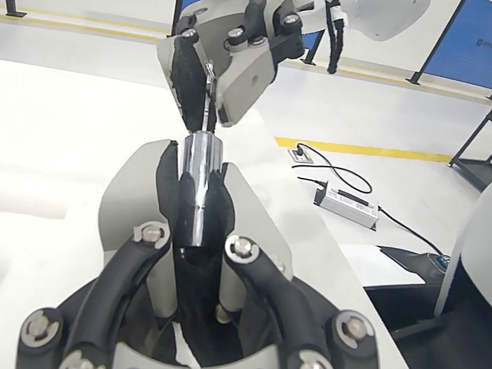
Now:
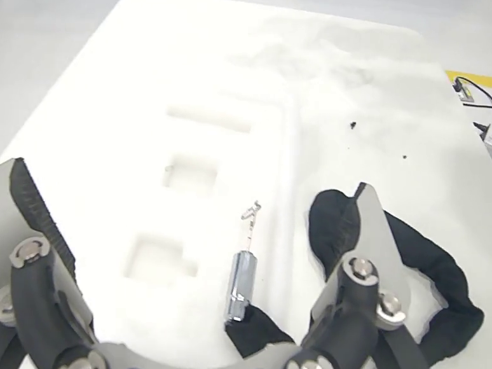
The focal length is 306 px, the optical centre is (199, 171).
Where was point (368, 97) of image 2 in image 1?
hidden
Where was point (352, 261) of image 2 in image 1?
on the gripper
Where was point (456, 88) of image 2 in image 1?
[298, 152]
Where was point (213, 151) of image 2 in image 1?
[6, 247]
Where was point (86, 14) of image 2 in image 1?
out of view
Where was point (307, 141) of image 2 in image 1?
hidden
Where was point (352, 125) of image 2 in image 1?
hidden
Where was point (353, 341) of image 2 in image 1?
on the gripper
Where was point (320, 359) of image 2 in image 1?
on the gripper
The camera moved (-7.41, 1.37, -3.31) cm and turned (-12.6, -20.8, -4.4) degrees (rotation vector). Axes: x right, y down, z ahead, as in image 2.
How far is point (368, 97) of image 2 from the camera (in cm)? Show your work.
Same point in image 1: hidden, so can't triangulate
Depth by eye: about 44.3 cm
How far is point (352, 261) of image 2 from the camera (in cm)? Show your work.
Same point in image 1: it moves with the camera, so can't triangulate
Depth by eye: about 8.4 cm
